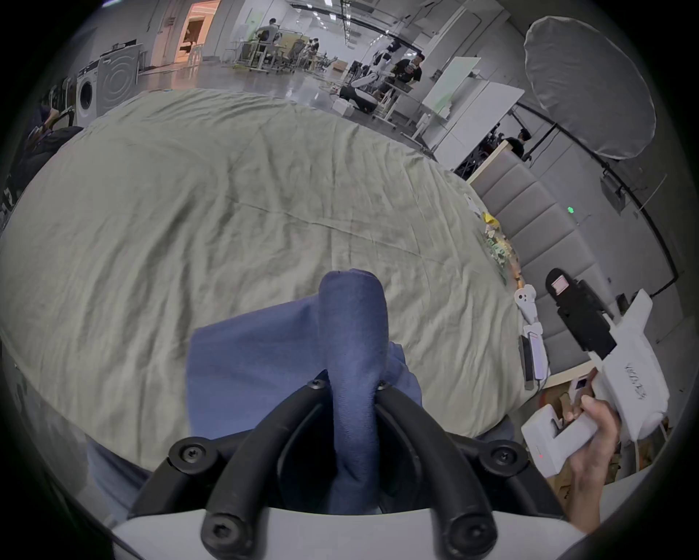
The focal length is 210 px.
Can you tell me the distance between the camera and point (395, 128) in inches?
120.99

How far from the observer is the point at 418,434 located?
0.056 metres

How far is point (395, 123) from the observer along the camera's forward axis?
3365mm

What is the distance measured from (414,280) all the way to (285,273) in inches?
9.06

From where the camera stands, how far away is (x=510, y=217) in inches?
30.73

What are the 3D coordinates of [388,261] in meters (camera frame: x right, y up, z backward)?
(0.069, 0.035, -0.366)

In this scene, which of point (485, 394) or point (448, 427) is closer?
point (448, 427)

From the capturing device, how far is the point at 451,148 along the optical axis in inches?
96.61

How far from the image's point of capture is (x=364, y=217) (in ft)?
1.312

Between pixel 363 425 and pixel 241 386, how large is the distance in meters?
0.141

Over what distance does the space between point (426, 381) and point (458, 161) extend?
2989 mm

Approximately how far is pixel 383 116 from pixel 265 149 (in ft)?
12.988

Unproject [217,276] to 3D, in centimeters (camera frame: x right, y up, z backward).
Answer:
(-16.1, 0.5, -22.1)

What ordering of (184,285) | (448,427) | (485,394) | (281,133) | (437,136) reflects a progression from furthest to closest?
(437,136) → (281,133) → (485,394) → (448,427) → (184,285)

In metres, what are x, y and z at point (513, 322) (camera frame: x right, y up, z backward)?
(0.498, -0.125, -0.495)

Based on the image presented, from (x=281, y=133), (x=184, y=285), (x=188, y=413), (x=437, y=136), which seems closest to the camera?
(x=188, y=413)

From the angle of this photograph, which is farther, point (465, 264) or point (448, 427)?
point (465, 264)

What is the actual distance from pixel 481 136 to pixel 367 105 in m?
2.081

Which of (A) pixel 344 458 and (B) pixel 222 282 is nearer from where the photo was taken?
(A) pixel 344 458

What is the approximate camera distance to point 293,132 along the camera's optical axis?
482 millimetres

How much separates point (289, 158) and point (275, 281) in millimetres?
313

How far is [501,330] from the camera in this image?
439mm

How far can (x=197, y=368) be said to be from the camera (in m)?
0.154
